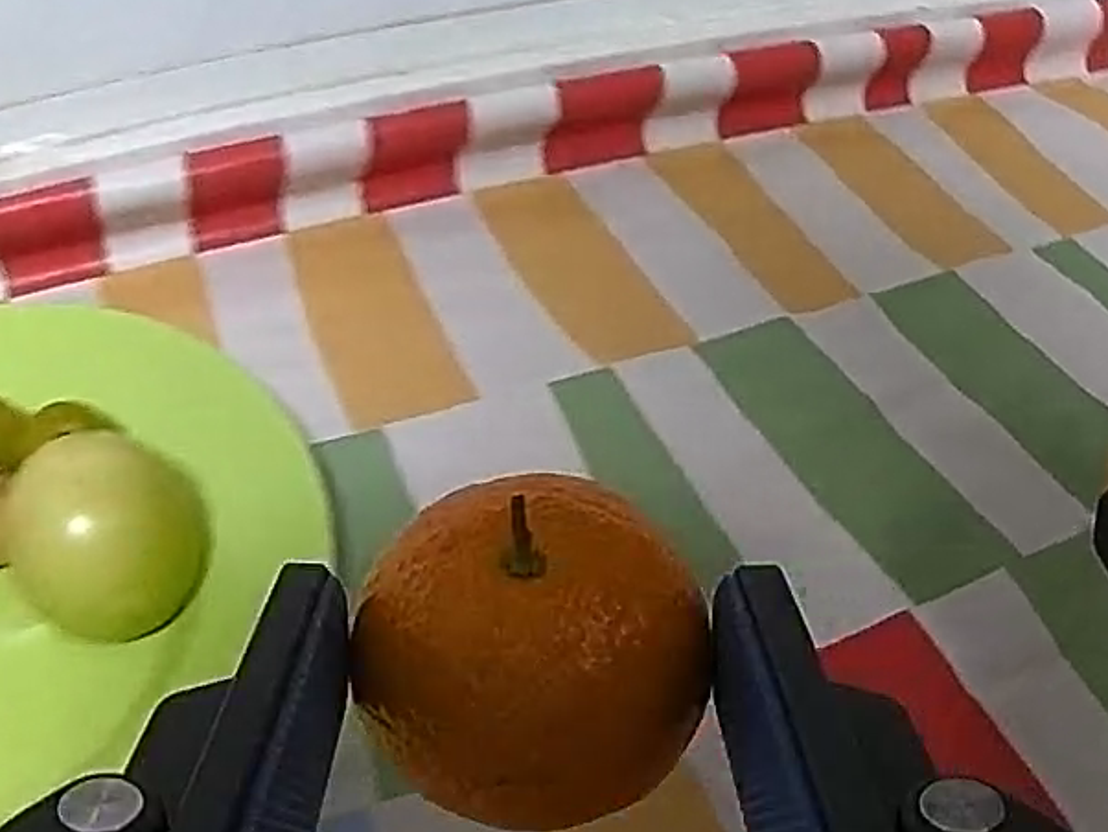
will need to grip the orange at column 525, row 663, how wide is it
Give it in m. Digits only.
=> 0.039
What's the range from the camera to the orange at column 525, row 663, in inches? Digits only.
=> 4.2
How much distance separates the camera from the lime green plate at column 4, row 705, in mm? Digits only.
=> 235
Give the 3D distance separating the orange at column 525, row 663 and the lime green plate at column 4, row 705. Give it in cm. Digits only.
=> 18.6
